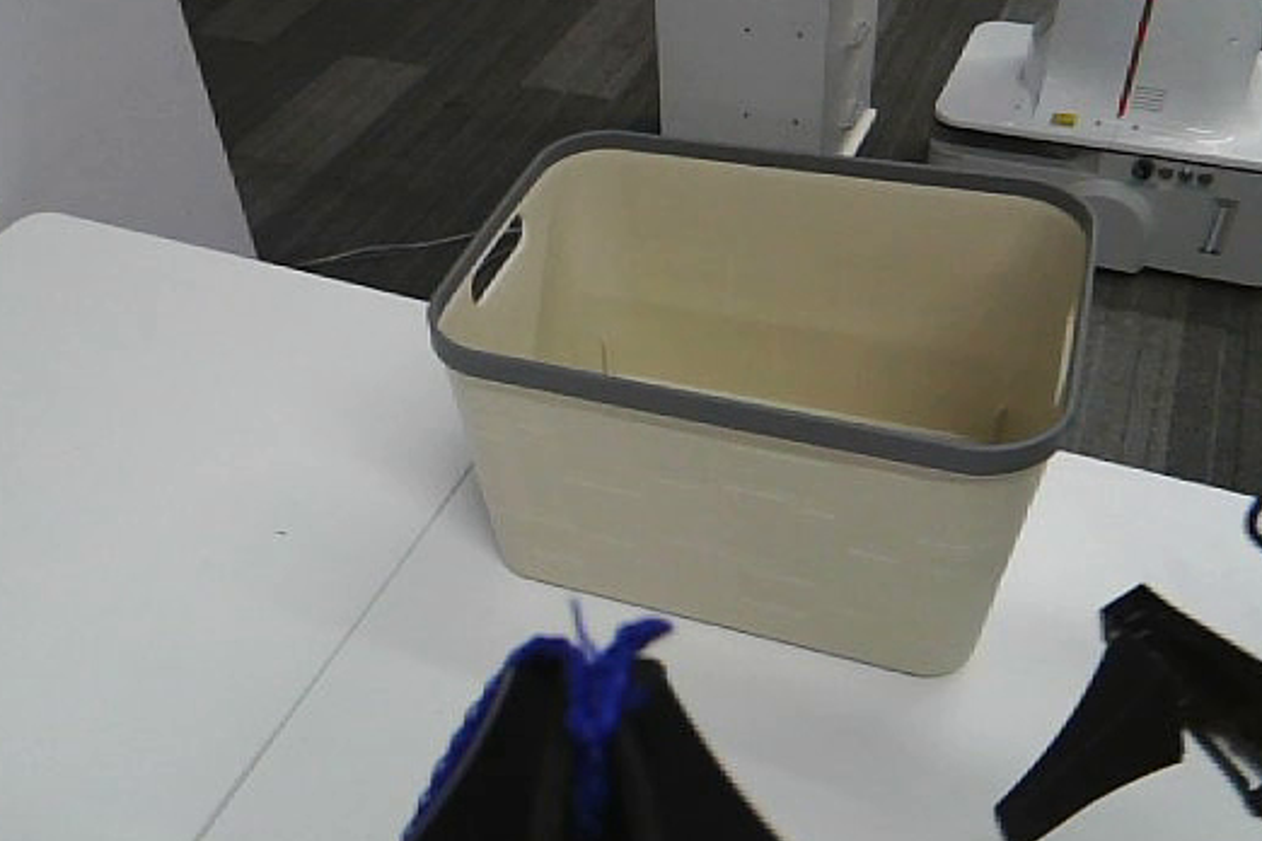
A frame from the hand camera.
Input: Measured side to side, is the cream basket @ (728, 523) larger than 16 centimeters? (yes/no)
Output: Yes
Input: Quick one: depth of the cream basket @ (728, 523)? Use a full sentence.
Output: The estimated depth of the cream basket @ (728, 523) from the camera is 68.8 centimeters.
